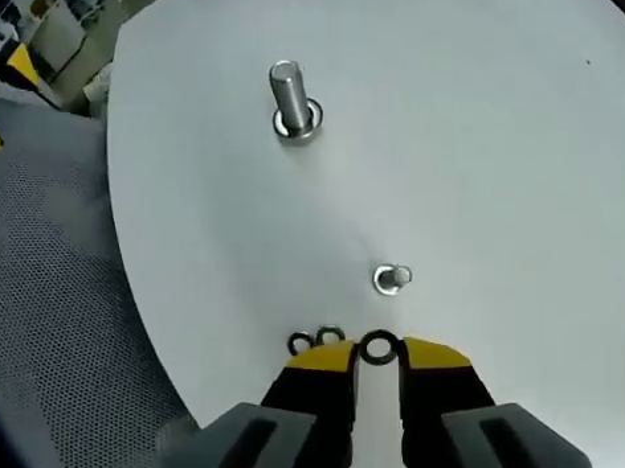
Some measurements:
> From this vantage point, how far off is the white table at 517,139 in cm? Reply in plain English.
That's 18.5 centimetres.
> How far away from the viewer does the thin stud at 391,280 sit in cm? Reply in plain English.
About 18.0 centimetres.
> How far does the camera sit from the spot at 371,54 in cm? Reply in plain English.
It's 21.8 centimetres away.
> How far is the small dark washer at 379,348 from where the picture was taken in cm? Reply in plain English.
Approximately 17.3 centimetres.
